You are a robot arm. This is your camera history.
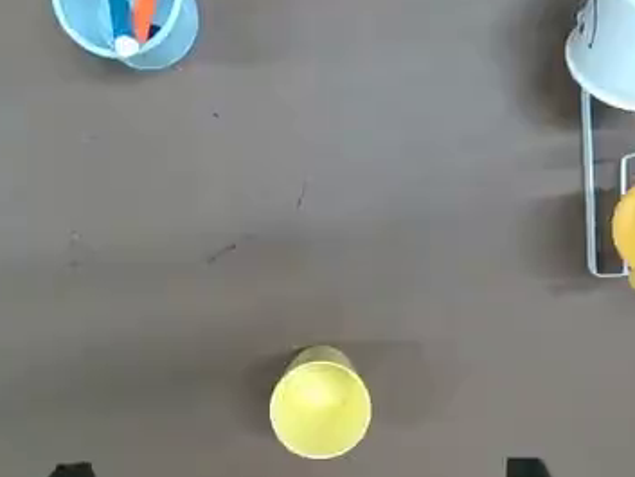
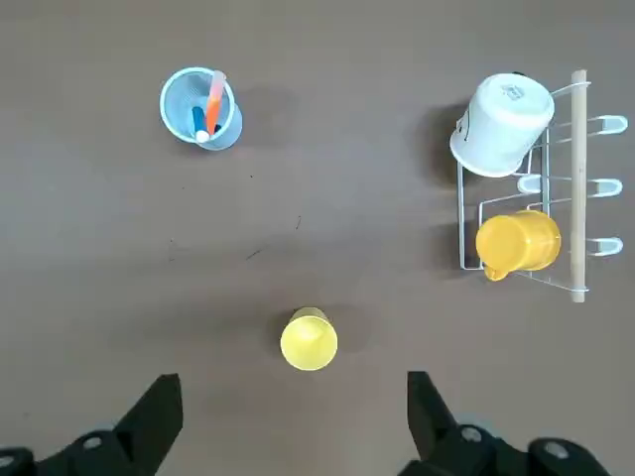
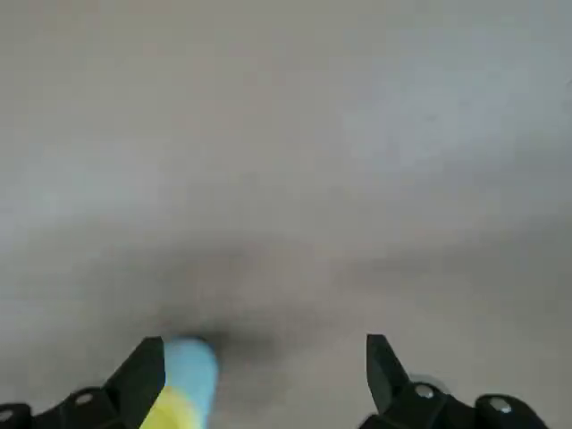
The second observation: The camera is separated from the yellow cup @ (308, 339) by 21.6 inches.
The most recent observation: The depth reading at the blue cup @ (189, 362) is 11.3 inches.
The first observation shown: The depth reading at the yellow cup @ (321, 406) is 22.2 inches.
